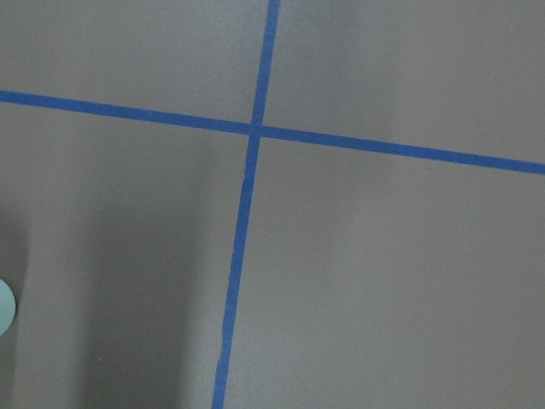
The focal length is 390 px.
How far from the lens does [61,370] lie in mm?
333

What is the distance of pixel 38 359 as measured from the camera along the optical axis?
332mm

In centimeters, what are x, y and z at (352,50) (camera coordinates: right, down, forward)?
(7.4, -14.0, 36.0)

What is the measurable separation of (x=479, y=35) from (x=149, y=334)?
407 mm

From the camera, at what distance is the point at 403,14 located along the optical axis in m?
0.365

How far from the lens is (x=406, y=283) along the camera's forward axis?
357mm

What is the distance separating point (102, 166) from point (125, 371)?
0.178 m

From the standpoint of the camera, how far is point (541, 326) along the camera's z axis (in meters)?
0.364

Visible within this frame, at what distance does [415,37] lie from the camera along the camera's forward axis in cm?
36.5

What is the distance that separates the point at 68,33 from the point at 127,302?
0.240 meters

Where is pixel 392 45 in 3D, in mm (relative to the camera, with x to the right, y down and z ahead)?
(111, -146, 363)

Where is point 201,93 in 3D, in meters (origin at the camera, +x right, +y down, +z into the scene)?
(-0.063, -0.098, 0.350)

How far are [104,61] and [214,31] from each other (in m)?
0.100

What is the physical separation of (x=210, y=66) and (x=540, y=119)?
1.025 ft

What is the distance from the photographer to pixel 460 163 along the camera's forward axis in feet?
1.195

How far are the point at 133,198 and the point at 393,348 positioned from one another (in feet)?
0.880

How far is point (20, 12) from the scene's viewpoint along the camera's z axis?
34.1 centimetres

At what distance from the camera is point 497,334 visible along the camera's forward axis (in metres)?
0.362

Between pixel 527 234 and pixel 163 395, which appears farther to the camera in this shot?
pixel 527 234
